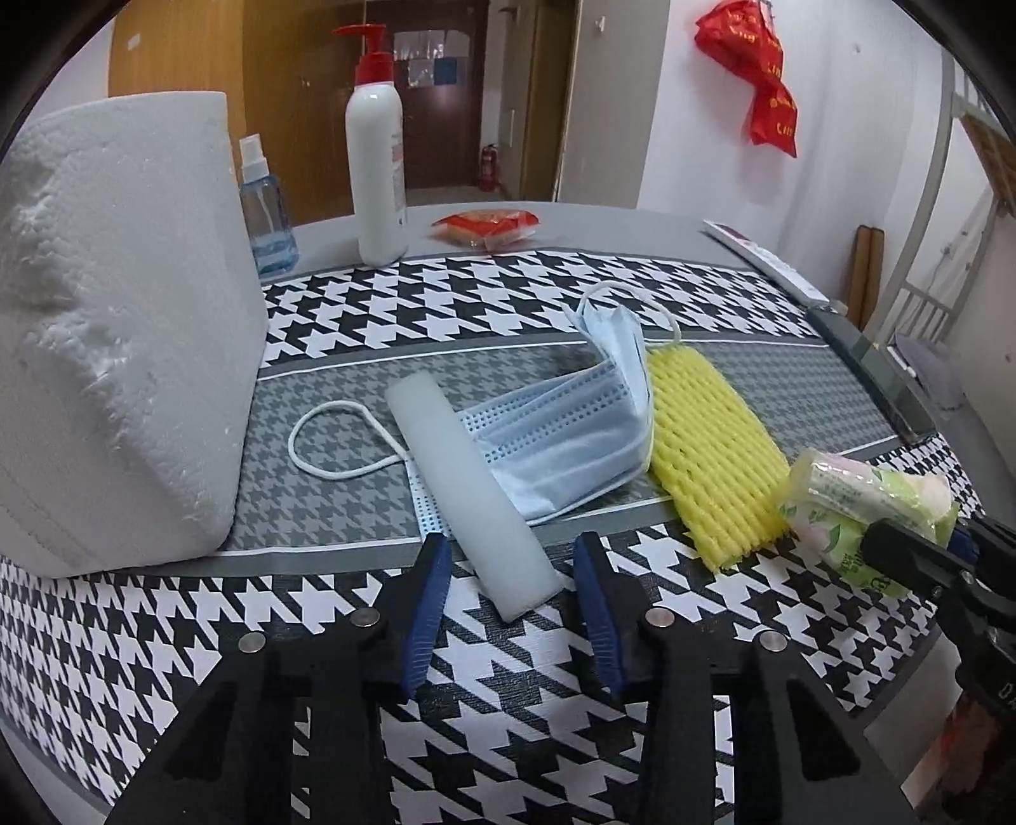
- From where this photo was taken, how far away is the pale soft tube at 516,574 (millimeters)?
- Roughly 115mm from the viewpoint.
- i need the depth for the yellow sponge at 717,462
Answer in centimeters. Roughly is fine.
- It's 15cm away.
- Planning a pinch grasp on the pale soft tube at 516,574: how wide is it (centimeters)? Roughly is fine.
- Looks like 2cm.
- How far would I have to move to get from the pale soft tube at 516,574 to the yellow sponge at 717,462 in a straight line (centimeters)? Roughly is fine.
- roughly 10cm
